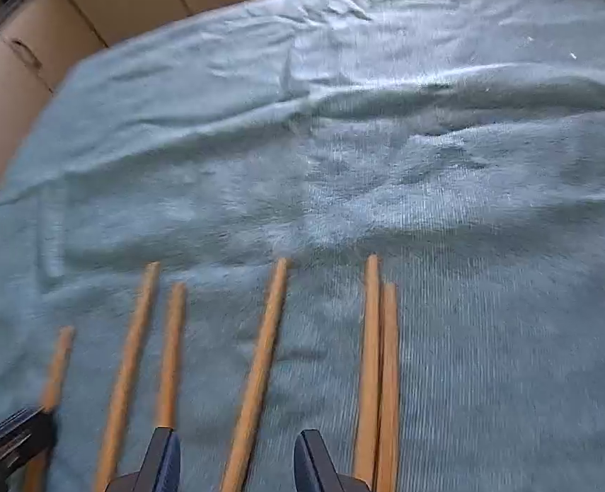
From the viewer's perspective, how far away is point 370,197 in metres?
0.21

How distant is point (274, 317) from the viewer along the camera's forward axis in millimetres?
182

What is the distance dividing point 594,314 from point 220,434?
6.52 inches

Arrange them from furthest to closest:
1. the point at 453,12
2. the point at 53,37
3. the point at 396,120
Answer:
1. the point at 53,37
2. the point at 453,12
3. the point at 396,120

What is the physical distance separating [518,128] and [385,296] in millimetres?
128

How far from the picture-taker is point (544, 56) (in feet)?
0.80

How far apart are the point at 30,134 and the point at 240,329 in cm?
35.3

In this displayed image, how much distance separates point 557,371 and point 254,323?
130 millimetres

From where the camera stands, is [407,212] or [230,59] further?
[230,59]

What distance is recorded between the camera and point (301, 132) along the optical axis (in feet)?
0.82

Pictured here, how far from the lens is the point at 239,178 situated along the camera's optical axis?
0.794 feet

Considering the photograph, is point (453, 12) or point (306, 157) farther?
point (453, 12)

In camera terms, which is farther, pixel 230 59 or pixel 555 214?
pixel 230 59

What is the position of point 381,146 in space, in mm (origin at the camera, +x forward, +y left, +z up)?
(228, -43, 54)

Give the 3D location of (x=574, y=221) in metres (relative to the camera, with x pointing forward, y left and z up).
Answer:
(0.175, -0.128, 0.017)

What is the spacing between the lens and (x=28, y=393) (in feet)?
0.65

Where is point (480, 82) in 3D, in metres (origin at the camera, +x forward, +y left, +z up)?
(0.238, -0.110, 0.103)

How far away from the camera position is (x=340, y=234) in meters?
0.20

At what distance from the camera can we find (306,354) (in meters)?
0.17

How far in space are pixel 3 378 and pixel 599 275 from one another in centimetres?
32.2

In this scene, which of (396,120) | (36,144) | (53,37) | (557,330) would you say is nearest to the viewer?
(557,330)

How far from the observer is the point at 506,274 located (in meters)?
0.17

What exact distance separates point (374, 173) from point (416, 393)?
0.11 meters
